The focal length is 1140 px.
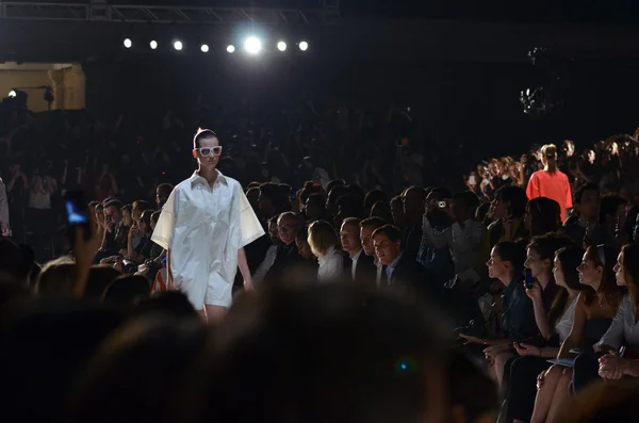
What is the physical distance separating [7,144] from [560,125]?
1122 cm

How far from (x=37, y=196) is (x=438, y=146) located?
25.1ft

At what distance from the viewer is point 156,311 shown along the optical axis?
162 cm

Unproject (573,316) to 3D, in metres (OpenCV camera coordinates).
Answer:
(1.30, 0.54, 5.81)

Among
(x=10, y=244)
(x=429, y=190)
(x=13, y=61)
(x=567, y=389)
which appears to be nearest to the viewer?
(x=10, y=244)

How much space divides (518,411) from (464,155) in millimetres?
16141

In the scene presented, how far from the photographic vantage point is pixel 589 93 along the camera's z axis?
23.5 meters

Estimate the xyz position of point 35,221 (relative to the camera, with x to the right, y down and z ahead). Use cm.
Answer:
(-416, 14, 1666)

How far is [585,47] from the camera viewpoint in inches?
863

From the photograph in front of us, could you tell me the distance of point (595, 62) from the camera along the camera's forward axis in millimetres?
23219

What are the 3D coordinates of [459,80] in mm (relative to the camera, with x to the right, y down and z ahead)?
(3021, -2826, 24531)

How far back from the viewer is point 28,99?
82.3ft

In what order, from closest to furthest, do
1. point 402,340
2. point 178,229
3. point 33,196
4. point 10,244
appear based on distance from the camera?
point 402,340
point 10,244
point 178,229
point 33,196

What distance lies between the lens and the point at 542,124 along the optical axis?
2392 cm

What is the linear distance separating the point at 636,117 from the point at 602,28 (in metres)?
2.36

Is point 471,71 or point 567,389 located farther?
point 471,71

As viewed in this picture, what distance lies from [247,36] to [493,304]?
13.7 meters

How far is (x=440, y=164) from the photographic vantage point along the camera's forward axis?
20.4m

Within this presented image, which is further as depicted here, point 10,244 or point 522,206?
point 522,206

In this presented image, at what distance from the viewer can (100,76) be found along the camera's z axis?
24.1 metres

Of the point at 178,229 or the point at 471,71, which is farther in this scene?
the point at 471,71

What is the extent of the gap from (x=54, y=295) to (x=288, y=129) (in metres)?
20.7

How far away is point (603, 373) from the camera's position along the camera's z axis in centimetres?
513
